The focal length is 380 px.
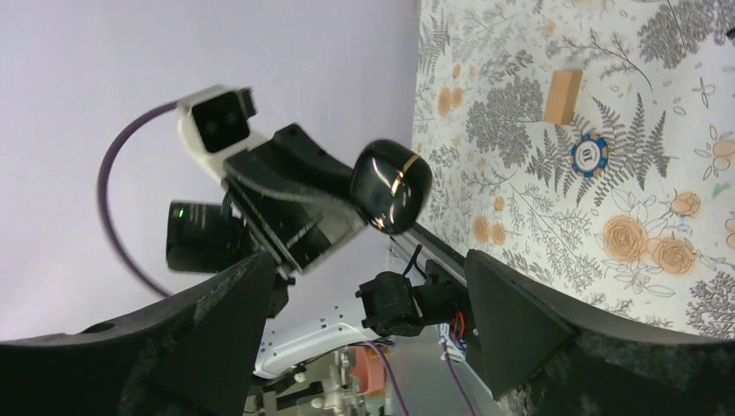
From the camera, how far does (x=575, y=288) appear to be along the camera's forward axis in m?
0.369

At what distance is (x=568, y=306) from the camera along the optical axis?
0.289 feet

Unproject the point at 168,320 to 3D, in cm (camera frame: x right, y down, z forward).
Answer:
(-4.3, 2.3, 8.0)

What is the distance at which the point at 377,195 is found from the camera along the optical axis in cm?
20.1

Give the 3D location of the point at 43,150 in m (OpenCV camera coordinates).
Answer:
(-0.567, -0.107, 0.642)

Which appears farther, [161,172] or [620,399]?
[161,172]

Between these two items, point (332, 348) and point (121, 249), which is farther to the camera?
point (121, 249)

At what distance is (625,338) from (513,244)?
0.420 metres

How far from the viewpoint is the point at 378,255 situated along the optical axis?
90.1cm

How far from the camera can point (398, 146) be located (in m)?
0.200

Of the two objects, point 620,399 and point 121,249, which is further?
point 121,249

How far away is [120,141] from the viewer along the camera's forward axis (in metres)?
0.669

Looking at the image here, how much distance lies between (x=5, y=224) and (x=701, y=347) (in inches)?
36.16

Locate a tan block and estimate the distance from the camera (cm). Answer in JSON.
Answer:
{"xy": [564, 95], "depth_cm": 35.6}

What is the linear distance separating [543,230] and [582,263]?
0.058 meters

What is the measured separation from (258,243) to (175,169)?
497 millimetres

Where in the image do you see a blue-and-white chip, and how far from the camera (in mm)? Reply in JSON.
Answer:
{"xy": [588, 156], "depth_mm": 343}

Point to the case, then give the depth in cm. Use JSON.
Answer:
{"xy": [391, 185], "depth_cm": 19.4}

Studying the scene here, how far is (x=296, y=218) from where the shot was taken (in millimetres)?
262

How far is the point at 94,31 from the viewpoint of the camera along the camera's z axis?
24.25 inches
